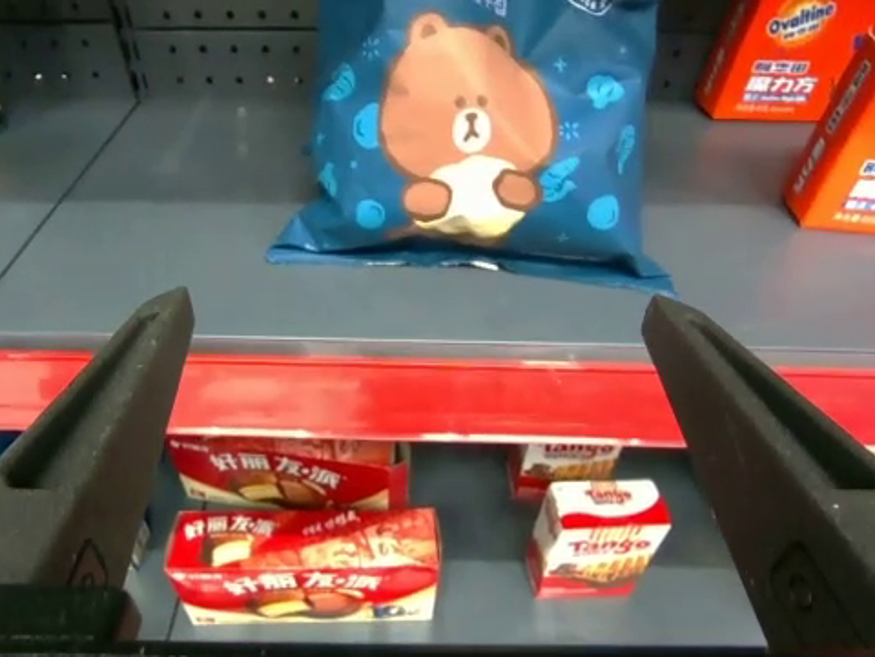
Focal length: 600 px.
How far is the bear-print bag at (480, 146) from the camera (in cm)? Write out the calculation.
Real size ≈ 17.2 cm
Edges: (310, 146), (640, 146)
Size in pixels = 640 - 310 = 330 px
Depth = focal length · real size / size in pixels = 600 · 17.2 / 330 = 31.3 cm
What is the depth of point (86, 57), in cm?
47.9
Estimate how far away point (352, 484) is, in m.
0.626
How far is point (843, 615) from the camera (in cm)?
7.0
